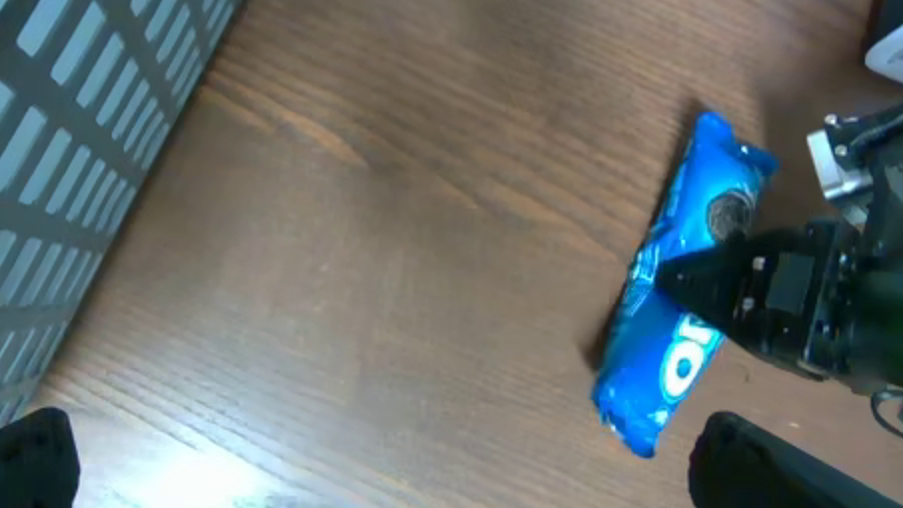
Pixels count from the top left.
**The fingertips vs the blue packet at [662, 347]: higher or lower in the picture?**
Lower

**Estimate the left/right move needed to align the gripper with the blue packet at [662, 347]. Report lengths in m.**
Right by 0.150 meters

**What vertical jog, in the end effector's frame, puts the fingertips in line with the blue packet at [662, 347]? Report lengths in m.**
Down by 0.140 meters

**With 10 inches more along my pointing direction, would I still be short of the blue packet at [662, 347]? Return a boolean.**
False

